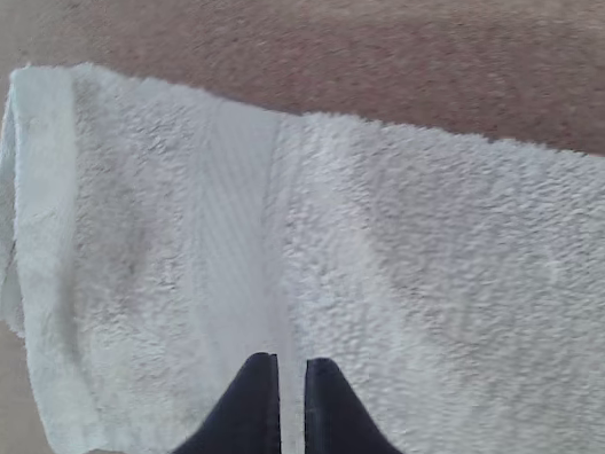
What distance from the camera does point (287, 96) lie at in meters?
0.196

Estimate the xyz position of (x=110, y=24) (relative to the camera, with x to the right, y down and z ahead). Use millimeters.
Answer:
(-74, -78, 223)

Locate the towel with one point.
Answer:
(410, 259)

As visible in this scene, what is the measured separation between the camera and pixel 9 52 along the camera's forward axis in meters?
0.244

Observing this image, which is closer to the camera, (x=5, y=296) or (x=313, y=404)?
(x=313, y=404)

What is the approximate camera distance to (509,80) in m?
0.171

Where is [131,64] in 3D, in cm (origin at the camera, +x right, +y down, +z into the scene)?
(-6.3, -6.0, 21.8)

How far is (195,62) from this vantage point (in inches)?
8.20

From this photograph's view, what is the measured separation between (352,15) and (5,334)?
18.9 cm

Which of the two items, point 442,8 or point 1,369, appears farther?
point 1,369

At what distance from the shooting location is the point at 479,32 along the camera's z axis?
175 millimetres

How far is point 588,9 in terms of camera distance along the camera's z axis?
0.162 meters

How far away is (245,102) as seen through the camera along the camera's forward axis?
0.201 m

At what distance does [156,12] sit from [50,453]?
7.22 inches

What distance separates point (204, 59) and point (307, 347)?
4.16 inches

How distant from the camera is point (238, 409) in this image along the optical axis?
0.235ft

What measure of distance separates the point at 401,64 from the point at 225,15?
6.5cm

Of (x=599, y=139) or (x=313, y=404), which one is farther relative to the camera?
(x=599, y=139)
